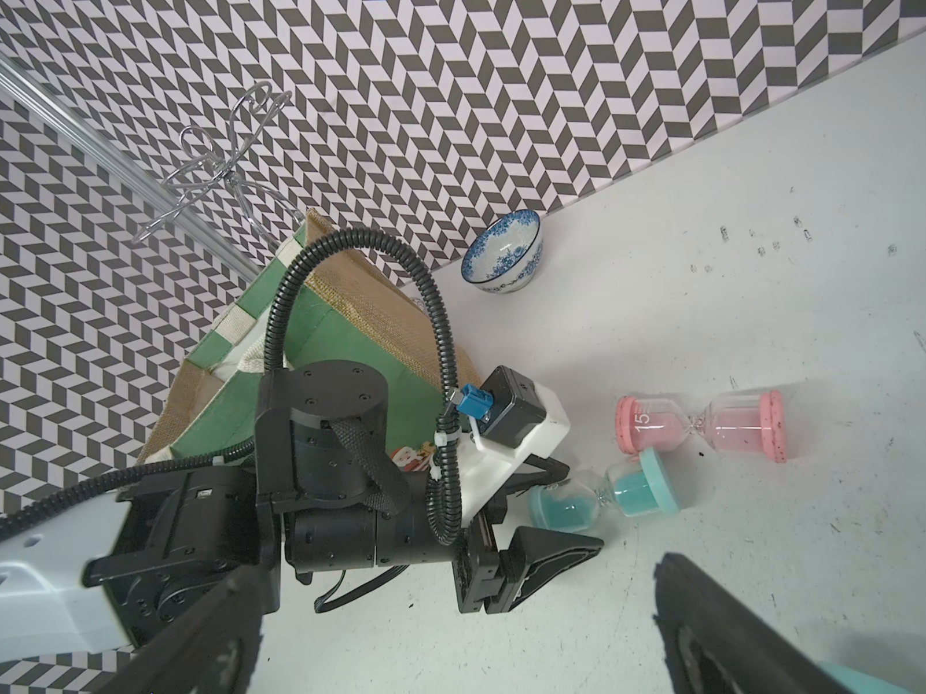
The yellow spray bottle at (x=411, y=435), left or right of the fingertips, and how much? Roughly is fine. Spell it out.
not visible
Find the teal hourglass and give the pixel.
(x=627, y=480)
